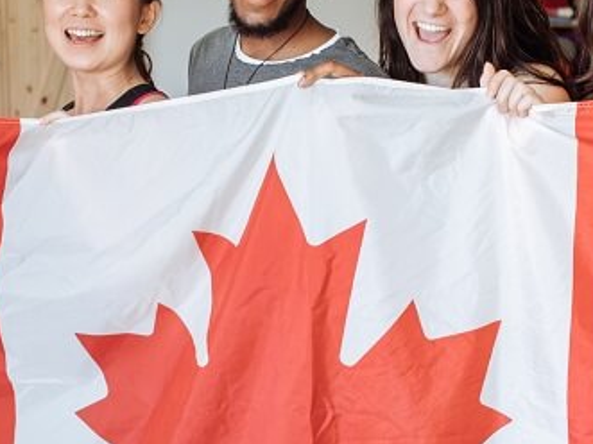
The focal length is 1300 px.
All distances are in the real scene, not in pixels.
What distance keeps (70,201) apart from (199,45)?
2.16 feet

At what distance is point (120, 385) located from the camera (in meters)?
1.92

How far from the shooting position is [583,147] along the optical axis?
178 centimetres

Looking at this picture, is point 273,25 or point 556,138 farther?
point 273,25

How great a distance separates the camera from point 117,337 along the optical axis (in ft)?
6.29

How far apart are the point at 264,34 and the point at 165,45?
5.52 metres

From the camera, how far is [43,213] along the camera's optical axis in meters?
1.95

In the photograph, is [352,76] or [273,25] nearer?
[352,76]

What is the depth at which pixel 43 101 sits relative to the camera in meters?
7.30

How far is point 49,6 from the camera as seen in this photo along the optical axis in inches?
81.5

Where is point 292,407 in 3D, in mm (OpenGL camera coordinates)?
(-5, -260, -1820)

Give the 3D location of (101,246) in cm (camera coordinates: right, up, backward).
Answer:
(-29, -4, -192)

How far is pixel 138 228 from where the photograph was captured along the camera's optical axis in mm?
1900

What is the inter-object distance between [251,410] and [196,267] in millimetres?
221

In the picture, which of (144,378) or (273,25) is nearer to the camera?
(144,378)

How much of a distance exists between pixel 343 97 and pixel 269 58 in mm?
496

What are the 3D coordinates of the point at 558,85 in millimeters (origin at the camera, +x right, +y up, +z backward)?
(412, 216, -2030)

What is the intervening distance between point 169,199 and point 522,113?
1.70 ft

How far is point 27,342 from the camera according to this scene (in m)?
1.96

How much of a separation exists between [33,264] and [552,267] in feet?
2.51

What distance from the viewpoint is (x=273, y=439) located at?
6.02 feet
